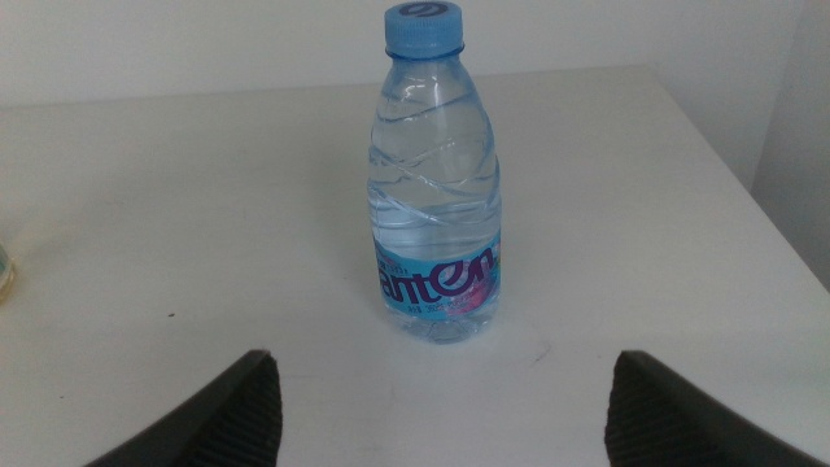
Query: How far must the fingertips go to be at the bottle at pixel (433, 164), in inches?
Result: 5.9 inches
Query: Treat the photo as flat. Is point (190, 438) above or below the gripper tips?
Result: below
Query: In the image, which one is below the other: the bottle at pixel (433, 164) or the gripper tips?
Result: the gripper tips
